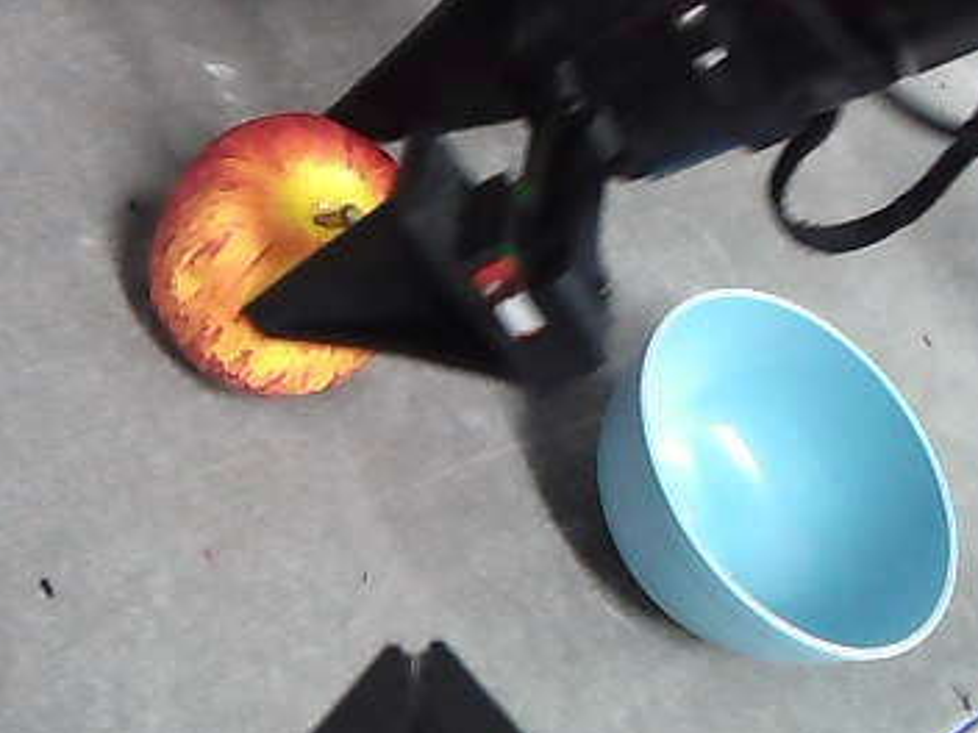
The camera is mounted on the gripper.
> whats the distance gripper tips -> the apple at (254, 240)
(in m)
0.213 m.
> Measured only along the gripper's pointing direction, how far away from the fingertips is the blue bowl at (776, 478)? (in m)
0.294 m.
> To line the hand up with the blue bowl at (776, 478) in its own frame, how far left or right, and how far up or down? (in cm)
Right 12.4 cm, down 11.8 cm.
